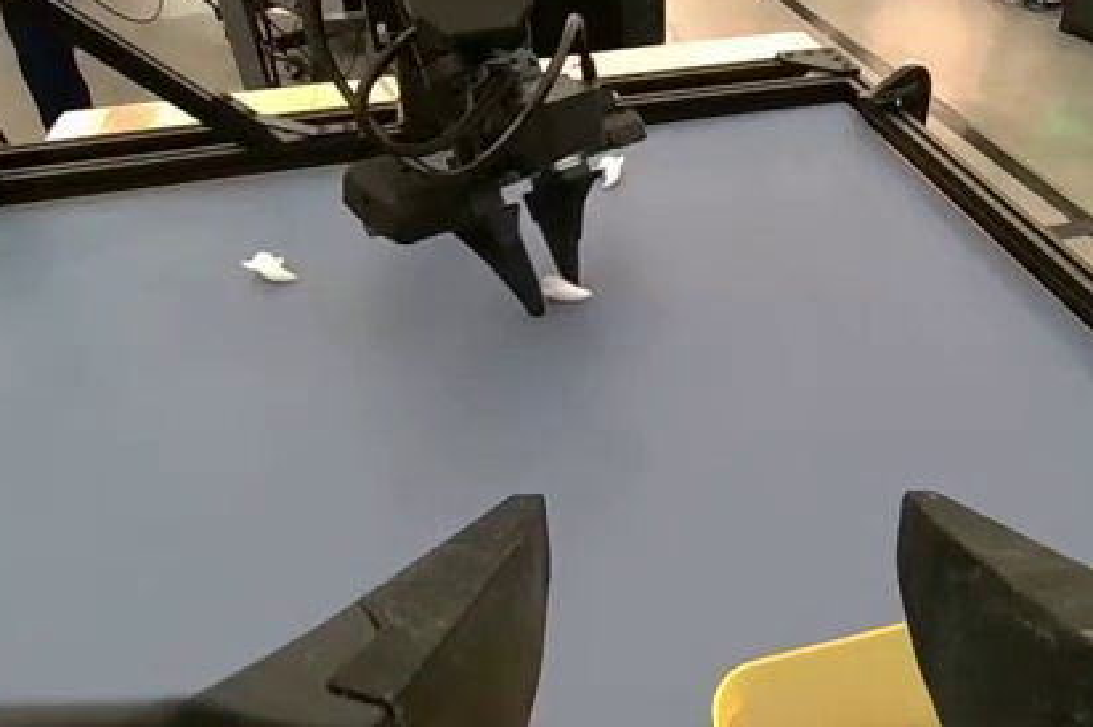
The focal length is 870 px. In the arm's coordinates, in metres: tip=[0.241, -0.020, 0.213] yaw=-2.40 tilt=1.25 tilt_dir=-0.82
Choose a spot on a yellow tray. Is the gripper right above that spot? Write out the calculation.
Yellow tray: at (815, 699)
Where the gripper would land: below the picture
Offset right in the picture ≈ 0.041 m
Offset up in the picture ≈ 0.088 m
Picture right, in the arm's axes = (cos(yaw), sin(yaw)) = (cos(-2.40), sin(-2.40)) = (-0.737, -0.675)
Picture up, in the arm's axes = (-sin(yaw), cos(yaw)) = (0.675, -0.737)
Move = offset right · picture right + offset up · picture up = 0.041 · (-0.737, -0.675) + 0.088 · (0.675, -0.737) = (0.029, -0.093) m
New position = tip + move = (0.241, -0.020) + (0.029, -0.093) = (0.270, -0.113) m
Distance to move = √(0.029² + (-0.093)²) = 0.097 m
Lined up (within 0.02 m)? 0.097 ≥ 0.02, so no
